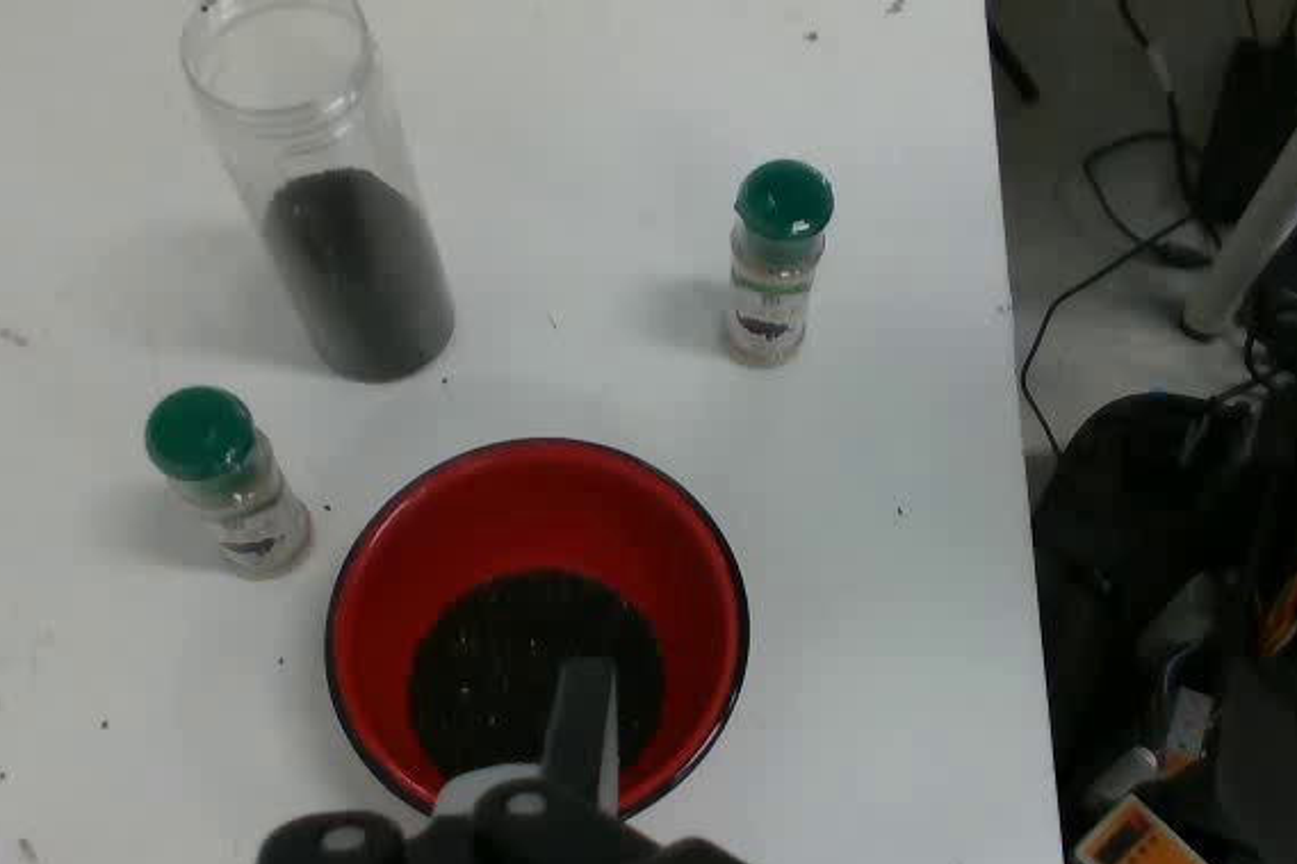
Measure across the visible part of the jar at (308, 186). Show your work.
Actual size: about 6.1 cm
Opposite edges: (246, 209), (407, 151)
Size in the image = sqrt((407 - 246)^2 + (209 - 151)^2) = 171 px
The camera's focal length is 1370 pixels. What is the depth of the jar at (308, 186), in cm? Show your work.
Depth = focal length * actual size / size in the image = 1370 * 6.1 / 171 = 48.9 cm
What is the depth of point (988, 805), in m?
0.545
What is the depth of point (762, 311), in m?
0.573
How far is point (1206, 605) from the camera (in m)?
0.929
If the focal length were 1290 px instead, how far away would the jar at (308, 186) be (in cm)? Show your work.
Depth = focal length * actual size / size in the image = 1290 * 6.1 / 171 = 46.0 cm
